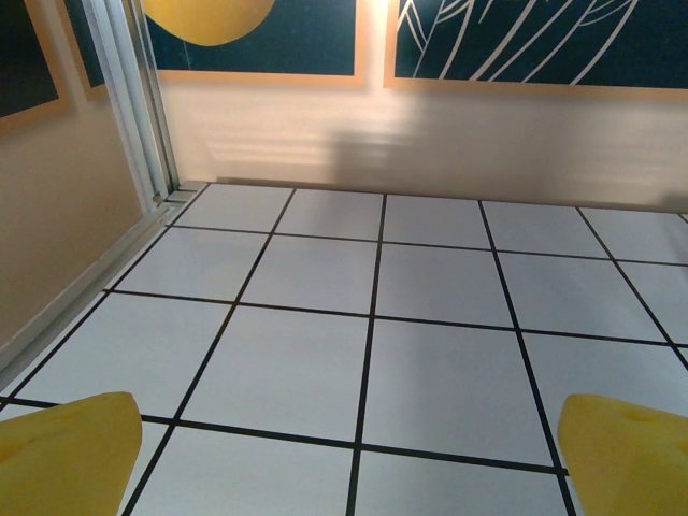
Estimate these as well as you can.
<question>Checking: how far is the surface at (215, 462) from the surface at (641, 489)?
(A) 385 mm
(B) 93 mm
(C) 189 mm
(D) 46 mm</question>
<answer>C</answer>
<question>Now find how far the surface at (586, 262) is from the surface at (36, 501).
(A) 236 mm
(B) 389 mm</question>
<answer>B</answer>
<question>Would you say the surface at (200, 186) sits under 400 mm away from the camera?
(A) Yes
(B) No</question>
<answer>B</answer>
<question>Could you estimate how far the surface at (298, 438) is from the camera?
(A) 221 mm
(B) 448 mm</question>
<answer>A</answer>
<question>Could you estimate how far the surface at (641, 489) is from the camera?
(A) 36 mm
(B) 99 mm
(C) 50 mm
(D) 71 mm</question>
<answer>D</answer>
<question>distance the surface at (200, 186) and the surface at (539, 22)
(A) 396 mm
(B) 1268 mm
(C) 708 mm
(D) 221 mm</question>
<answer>A</answer>
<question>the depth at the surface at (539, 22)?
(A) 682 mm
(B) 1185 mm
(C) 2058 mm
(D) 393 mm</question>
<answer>D</answer>
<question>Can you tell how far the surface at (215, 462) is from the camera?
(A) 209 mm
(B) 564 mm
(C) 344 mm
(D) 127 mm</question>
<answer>A</answer>
